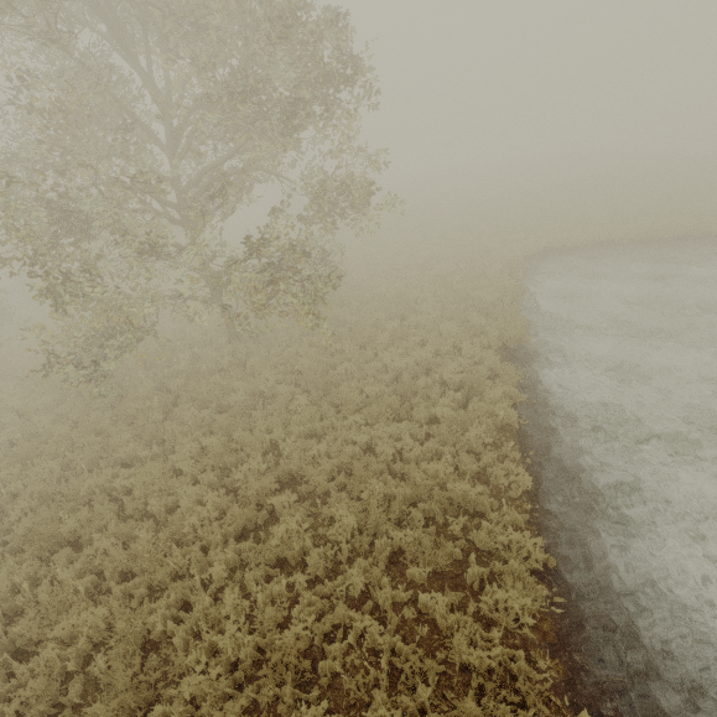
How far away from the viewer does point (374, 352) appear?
12.8 m

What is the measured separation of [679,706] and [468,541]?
2932mm

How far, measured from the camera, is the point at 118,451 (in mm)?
9522

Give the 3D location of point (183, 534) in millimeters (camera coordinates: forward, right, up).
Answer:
(7582, -3330, -3340)

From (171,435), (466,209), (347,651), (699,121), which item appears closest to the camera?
(347,651)

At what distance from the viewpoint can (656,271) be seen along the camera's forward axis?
15175 millimetres

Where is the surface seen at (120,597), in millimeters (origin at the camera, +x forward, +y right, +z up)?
(6577, -3923, -3932)

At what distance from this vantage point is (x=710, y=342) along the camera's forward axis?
11.0 m

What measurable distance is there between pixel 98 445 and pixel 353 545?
302 inches

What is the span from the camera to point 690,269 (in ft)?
48.9

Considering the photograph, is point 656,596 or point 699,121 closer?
point 656,596

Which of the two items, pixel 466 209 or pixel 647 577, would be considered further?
pixel 466 209

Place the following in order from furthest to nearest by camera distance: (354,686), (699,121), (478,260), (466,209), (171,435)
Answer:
(699,121) > (466,209) > (478,260) > (171,435) > (354,686)

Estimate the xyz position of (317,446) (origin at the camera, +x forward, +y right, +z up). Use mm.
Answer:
(8612, -894, -1897)

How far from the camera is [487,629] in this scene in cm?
561

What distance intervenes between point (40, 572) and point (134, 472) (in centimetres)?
237

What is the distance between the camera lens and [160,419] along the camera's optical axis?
416 inches

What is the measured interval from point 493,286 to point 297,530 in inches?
449

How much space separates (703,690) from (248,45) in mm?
13129

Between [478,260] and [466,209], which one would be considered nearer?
[478,260]

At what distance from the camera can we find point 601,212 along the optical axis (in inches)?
871

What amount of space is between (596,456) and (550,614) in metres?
3.63

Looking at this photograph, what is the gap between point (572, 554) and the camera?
640cm
